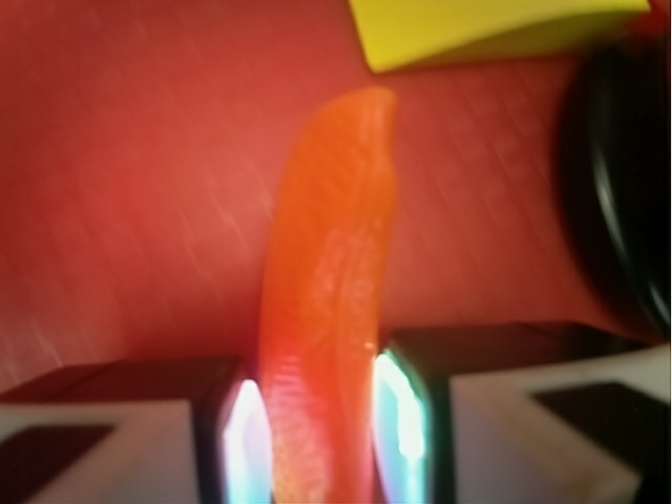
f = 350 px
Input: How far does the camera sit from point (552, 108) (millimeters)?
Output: ~83 millimeters
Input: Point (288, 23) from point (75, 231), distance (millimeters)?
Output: ~63 millimeters
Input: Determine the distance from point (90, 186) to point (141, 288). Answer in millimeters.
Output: ~23 millimeters
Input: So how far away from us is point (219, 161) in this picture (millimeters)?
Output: ~71 millimeters
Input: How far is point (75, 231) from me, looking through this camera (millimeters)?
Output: ~67 millimeters
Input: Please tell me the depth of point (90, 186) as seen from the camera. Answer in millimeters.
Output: ~67 millimeters
